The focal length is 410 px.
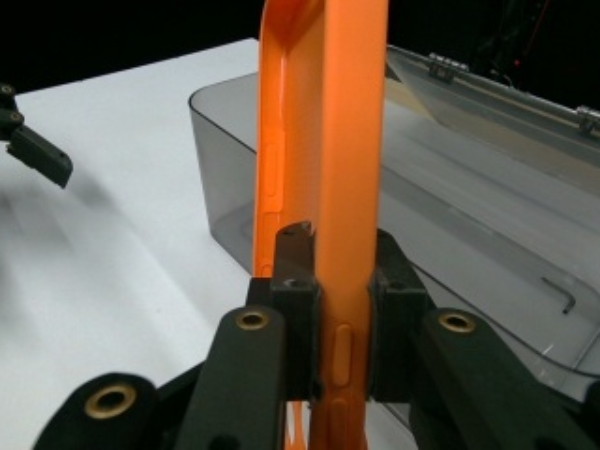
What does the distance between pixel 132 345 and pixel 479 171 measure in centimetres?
30.9

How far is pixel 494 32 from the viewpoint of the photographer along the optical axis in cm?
141.7

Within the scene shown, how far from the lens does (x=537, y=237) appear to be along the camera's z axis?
301mm

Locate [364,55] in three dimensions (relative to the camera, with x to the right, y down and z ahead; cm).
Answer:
(1.1, -2.9, 7.1)

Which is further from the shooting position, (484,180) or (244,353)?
(484,180)

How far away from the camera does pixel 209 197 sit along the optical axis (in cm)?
25.5

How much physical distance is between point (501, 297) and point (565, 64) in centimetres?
146.0

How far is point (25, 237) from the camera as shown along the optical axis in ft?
0.922

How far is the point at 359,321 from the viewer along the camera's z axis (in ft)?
0.251

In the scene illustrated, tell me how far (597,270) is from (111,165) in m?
0.380

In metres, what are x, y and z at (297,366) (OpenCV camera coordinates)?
(-0.001, 0.026, 0.075)

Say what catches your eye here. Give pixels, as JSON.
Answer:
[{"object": "case", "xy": [325, 141]}]

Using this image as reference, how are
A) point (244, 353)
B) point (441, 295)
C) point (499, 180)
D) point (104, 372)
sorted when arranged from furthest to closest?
point (499, 180) > point (104, 372) > point (441, 295) > point (244, 353)

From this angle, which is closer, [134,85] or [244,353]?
[244,353]

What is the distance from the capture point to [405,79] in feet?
1.128

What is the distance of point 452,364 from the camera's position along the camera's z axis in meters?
0.058

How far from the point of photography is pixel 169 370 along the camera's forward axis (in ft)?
0.694

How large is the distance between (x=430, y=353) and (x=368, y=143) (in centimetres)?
3.7
